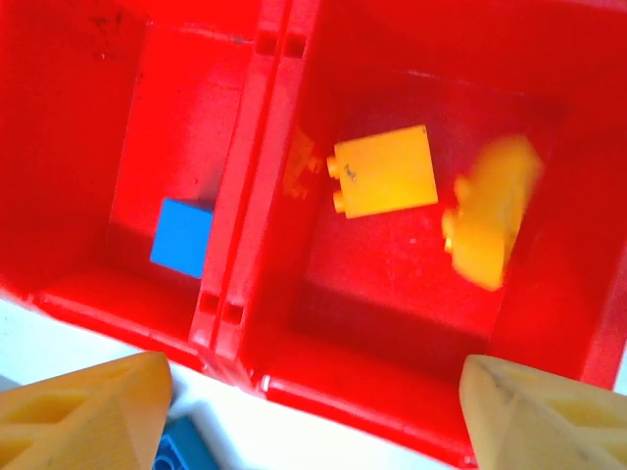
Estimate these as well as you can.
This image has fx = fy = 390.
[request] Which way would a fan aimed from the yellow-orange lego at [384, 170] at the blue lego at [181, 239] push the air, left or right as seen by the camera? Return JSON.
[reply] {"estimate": "left"}
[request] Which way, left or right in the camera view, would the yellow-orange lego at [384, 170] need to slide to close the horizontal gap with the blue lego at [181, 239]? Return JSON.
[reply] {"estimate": "left"}
